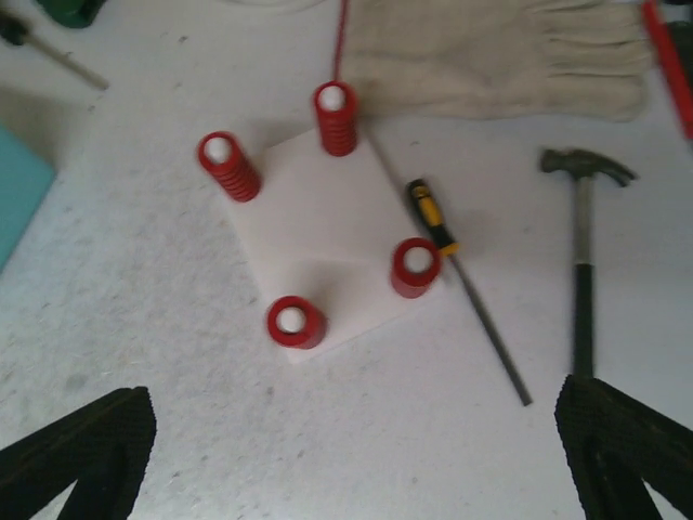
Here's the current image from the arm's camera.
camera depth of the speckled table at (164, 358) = 12 inches
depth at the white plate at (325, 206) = 13 inches
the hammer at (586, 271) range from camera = 11 inches
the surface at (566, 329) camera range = 11 inches
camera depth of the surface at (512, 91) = 12 inches
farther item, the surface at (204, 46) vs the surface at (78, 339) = the surface at (204, 46)
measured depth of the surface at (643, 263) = 12 inches
